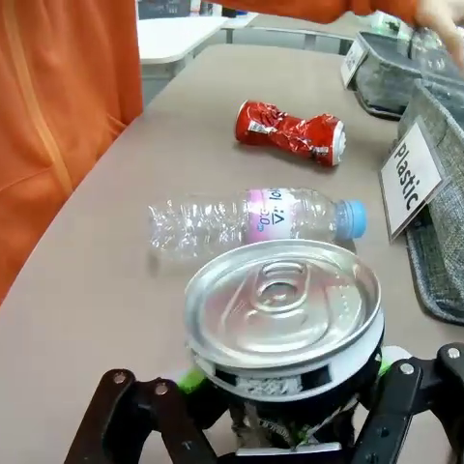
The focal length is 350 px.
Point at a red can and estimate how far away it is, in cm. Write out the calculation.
Position in the image: (317, 139)
Opposite edges: (237, 115), (345, 145)
Apparent span = sqrt((345 - 237)**2 + (145 - 115)**2) = 112 px
Physical span ~ 12.8 cm
Distance from the camera = focal length * physical span / apparent span = 350 * 12.8 / 112 = 40.0 cm
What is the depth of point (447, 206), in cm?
24.4
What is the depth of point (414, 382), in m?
0.092
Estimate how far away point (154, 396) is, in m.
0.096
